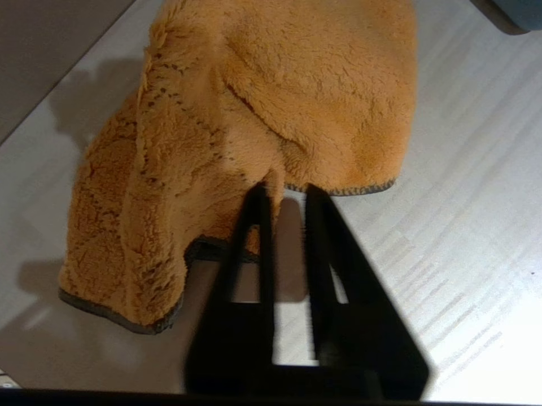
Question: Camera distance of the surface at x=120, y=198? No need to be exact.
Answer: Roughly 156 millimeters.

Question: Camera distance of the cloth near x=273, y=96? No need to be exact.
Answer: Roughly 150 millimeters.

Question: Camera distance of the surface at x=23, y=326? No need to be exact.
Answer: Roughly 182 millimeters.

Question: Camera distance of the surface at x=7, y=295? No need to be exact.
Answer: Roughly 180 millimeters.

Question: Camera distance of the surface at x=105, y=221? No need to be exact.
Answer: Roughly 158 millimeters.

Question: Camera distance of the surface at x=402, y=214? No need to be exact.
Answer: Roughly 195 millimeters.

